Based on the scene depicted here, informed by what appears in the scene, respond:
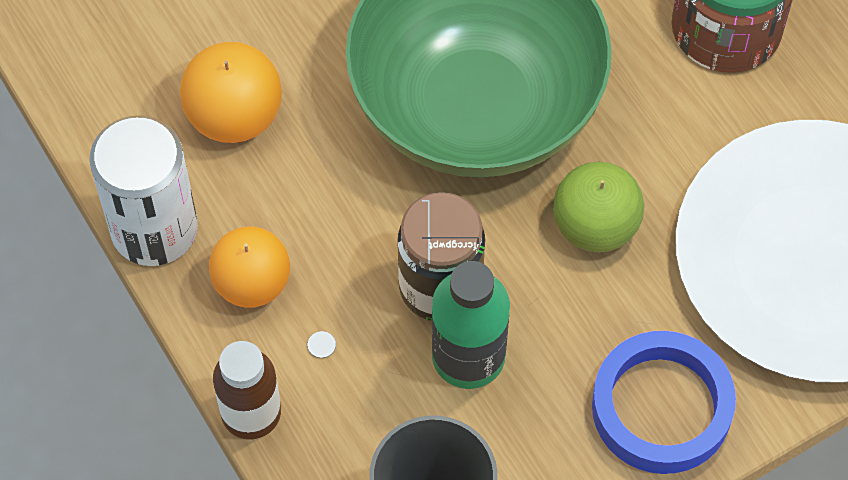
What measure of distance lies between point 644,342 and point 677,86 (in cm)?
23.1

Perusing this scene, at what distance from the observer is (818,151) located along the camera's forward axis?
167.8 centimetres

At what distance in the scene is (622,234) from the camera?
1.62 m

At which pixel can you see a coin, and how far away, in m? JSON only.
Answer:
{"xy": [321, 344], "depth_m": 1.622}

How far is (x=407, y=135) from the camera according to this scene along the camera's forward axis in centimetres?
168.1

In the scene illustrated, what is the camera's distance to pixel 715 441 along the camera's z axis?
156.6cm

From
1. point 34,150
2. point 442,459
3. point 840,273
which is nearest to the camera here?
point 442,459

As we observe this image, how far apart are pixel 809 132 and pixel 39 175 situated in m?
1.31

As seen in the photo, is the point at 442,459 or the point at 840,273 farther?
the point at 840,273

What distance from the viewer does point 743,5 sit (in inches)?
64.49

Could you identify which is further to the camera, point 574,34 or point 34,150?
point 34,150

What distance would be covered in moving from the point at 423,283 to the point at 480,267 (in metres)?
0.08

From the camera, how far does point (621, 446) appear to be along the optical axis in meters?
1.56

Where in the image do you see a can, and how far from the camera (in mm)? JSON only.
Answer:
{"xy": [144, 190], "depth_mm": 1544}

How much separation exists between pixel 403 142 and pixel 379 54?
7.9 cm

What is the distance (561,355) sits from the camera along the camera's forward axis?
5.317 feet

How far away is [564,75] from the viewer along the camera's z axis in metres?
1.70

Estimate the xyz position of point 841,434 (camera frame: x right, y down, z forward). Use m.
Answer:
(0.490, 0.228, 2.585)

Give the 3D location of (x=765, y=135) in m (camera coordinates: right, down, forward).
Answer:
(0.260, -0.079, 1.675)
